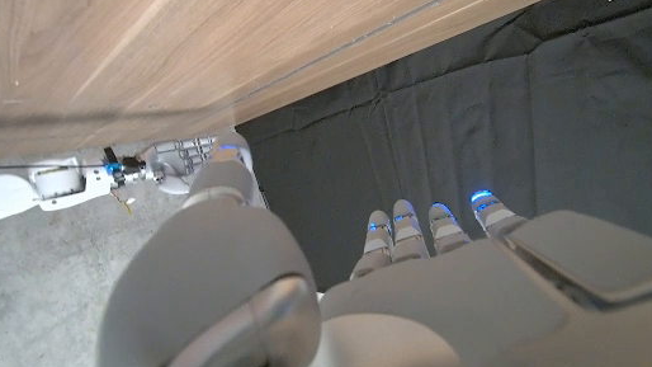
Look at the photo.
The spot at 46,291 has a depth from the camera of 34.2 in.
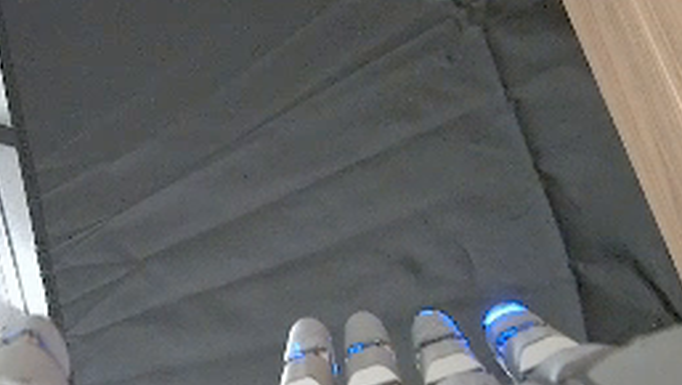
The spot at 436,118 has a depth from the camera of 30.9 in.
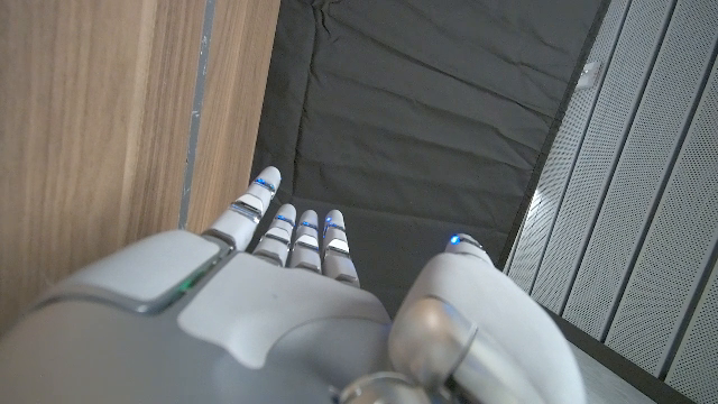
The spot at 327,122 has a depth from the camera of 24.2 in.
